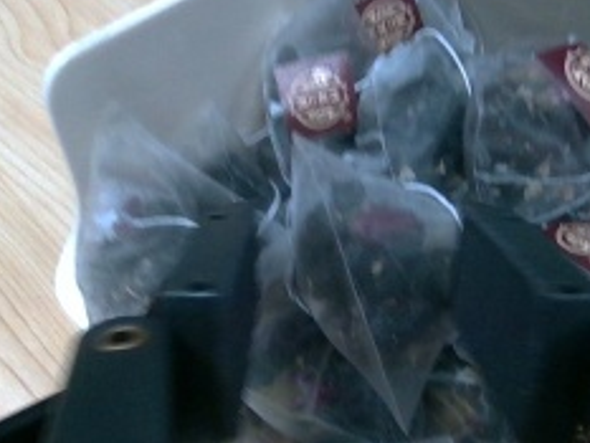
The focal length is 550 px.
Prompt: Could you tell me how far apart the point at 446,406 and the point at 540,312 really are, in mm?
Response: 47

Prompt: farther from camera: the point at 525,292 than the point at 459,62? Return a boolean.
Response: False

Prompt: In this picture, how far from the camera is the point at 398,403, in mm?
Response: 101

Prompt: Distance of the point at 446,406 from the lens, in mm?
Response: 109

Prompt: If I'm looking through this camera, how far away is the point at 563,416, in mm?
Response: 74

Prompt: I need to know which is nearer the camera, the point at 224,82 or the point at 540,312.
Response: point at 540,312

